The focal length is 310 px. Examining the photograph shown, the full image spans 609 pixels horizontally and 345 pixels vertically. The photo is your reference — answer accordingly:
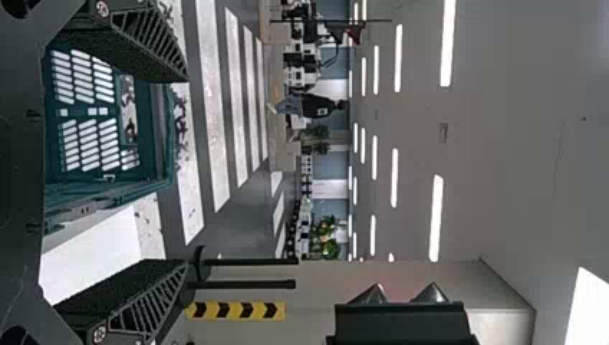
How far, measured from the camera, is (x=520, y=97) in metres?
2.43

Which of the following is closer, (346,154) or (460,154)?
(460,154)

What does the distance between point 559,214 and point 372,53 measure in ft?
24.18

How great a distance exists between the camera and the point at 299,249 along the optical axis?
9177mm

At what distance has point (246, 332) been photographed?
8.143ft

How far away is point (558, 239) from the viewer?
208.7 cm

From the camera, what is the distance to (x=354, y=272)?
294.3 centimetres

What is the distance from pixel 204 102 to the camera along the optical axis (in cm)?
294.2

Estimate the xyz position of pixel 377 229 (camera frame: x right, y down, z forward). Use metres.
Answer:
(1.888, 1.522, 8.130)

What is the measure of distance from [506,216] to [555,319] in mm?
830

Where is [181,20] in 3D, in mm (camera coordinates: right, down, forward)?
(-976, -1193, 2457)

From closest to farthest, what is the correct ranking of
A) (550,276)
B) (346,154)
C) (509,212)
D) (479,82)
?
(550,276)
(509,212)
(479,82)
(346,154)

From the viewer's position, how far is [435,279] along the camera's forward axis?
9.061 feet

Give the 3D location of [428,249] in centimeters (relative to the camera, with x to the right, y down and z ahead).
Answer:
(180.1, 114.0, 451.0)

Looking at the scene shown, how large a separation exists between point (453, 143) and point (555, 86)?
1.60 metres

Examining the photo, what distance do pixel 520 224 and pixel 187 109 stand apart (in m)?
2.84

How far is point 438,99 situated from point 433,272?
229.1 centimetres

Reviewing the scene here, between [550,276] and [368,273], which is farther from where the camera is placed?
[368,273]

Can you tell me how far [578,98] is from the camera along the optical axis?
1.90m

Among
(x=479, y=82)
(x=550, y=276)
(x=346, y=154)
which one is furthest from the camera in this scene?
(x=346, y=154)

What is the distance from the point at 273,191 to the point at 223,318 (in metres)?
4.63

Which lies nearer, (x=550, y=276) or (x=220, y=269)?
(x=550, y=276)

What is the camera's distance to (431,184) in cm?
437.1
